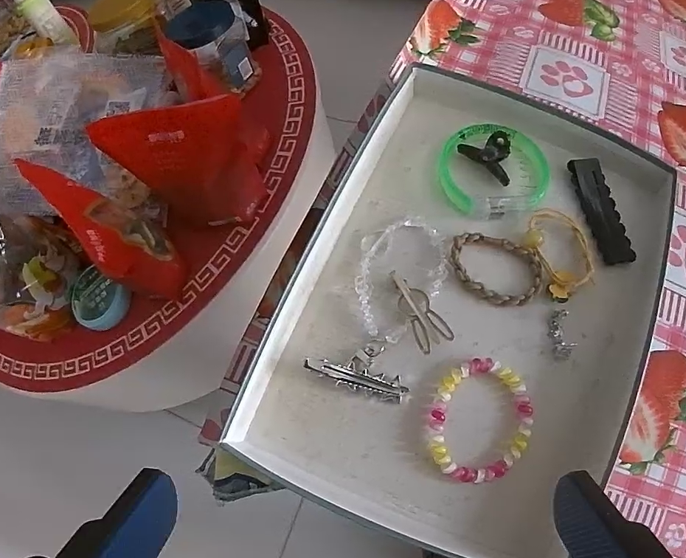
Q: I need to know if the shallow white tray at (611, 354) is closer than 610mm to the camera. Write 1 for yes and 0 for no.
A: 1
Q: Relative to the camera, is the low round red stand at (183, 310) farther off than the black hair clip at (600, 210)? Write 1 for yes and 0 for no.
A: 1
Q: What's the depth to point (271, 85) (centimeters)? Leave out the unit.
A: 63.1
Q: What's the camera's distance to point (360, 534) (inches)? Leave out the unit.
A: 28.2
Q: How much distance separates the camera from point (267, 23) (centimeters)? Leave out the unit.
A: 65.2
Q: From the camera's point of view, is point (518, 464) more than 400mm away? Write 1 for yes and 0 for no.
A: 0
